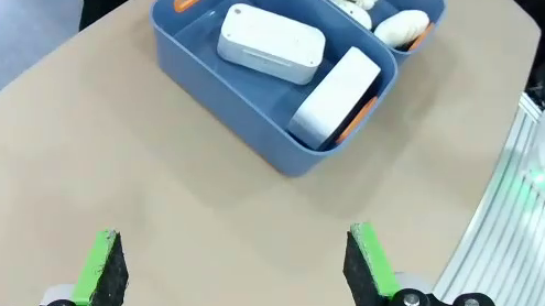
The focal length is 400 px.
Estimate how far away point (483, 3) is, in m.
0.74
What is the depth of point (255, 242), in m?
0.45
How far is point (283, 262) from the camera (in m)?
0.45
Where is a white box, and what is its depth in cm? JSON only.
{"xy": [260, 40], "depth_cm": 50.1}
